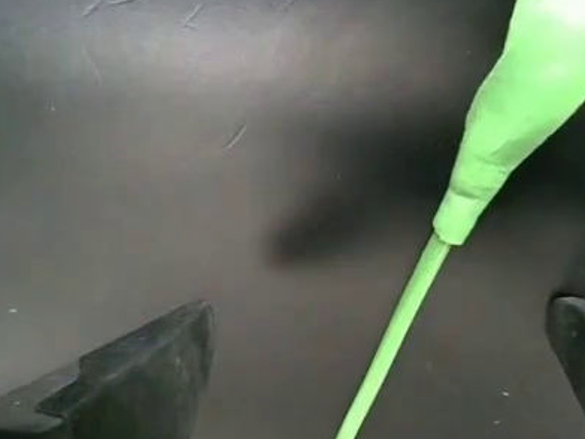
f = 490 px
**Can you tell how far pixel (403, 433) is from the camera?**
12.8 cm

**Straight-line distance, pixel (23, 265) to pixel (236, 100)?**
8.5 cm

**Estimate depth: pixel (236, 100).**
11.1 cm

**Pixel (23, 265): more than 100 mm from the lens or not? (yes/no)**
yes

